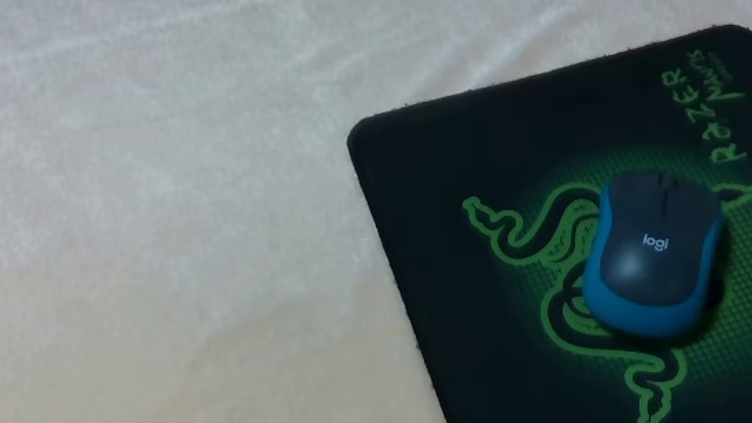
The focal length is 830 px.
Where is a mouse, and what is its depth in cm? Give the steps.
Pixel: (662, 221)
Edges: (594, 242), (711, 267)
Size in pixels = √((711 - 594)² + (267 - 242)²) = 120 px
True size ≈ 5.2 cm
Depth = focal length · true size / size in pixels = 830 · 5.2 / 120 = 36.0 cm
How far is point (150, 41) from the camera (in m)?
0.499
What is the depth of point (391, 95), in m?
0.472
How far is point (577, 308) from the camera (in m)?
0.395
